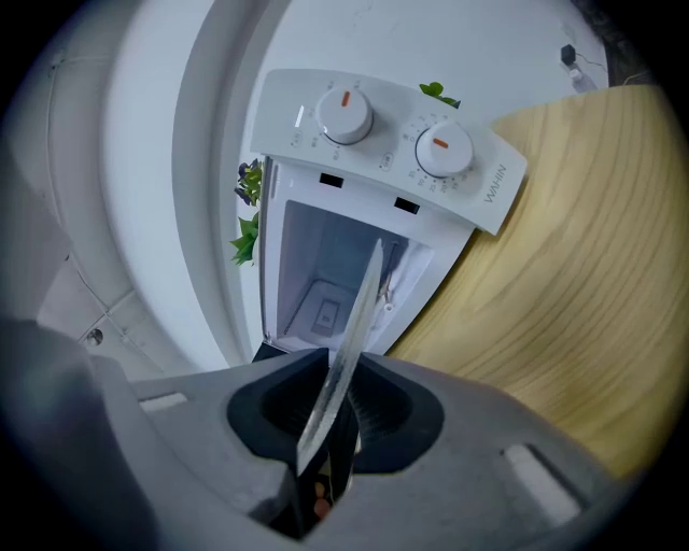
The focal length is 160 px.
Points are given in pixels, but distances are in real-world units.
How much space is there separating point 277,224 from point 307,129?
0.109 metres

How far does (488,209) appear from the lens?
111mm

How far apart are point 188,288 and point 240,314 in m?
0.350

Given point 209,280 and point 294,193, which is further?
point 209,280

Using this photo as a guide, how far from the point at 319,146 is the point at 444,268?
182 millimetres

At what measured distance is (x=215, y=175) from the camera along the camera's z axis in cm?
48.5

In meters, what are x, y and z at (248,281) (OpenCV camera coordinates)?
(-0.448, 0.045, 0.726)

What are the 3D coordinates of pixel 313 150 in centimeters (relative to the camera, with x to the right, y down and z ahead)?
(-2.2, -9.9, 11.3)

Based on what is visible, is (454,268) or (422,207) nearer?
(422,207)

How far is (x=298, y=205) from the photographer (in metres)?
0.201

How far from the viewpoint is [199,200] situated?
491 mm

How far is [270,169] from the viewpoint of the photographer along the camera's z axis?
152mm

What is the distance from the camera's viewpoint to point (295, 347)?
320mm

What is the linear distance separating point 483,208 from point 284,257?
23.6 centimetres

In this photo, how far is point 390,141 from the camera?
10.2 centimetres

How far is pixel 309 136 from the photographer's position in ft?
0.352

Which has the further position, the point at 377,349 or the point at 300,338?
the point at 300,338
